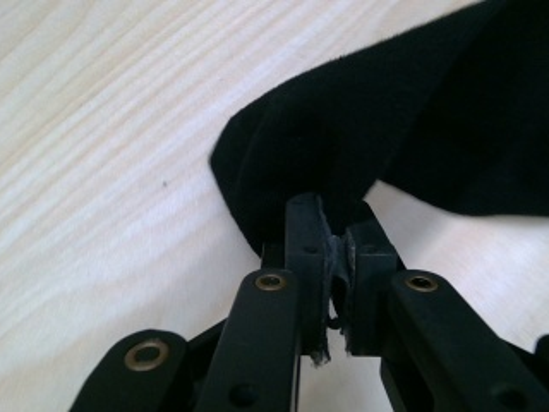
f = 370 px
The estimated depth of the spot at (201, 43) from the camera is 0.156 m.
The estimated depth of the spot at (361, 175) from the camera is 0.093 m.
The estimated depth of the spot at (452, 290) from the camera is 0.069 m.
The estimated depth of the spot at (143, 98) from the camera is 0.150 m.
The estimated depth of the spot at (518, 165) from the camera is 0.136 m.
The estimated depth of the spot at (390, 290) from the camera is 0.071 m.
